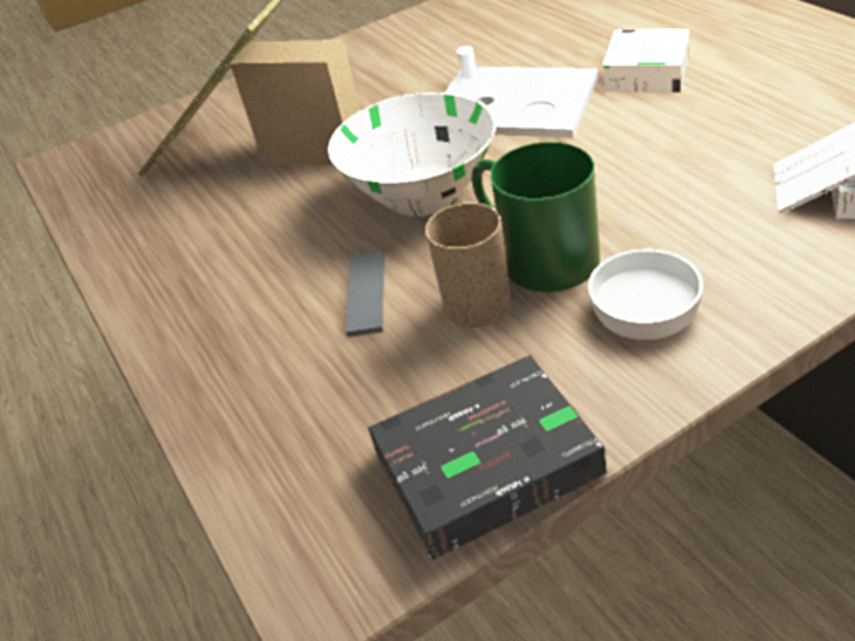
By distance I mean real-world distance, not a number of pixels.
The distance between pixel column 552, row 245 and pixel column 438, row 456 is 203 mm.
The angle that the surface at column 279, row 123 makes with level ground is 90°.
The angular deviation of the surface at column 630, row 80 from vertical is 0°.
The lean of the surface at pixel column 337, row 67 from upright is 0°.
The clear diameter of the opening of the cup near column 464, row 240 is 55 mm.
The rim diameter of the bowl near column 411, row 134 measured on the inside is 151 mm.
